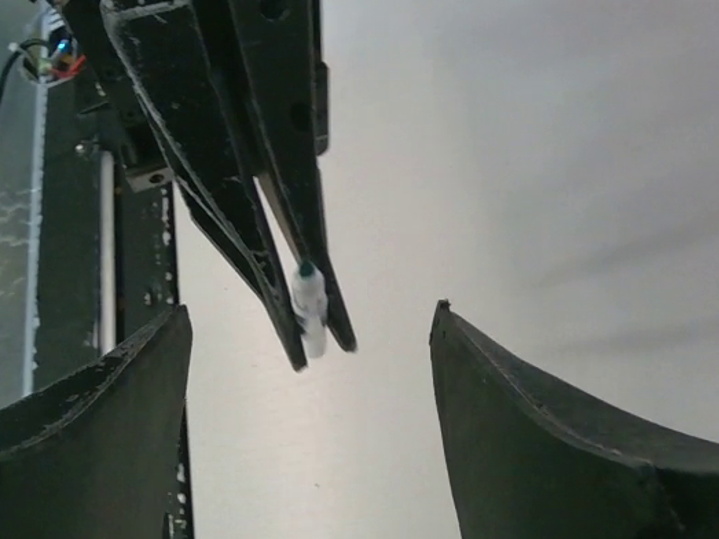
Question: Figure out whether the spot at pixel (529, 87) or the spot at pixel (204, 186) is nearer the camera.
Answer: the spot at pixel (204, 186)

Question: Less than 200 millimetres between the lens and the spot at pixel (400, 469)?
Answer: no

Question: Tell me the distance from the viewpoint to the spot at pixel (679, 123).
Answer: 342 millimetres

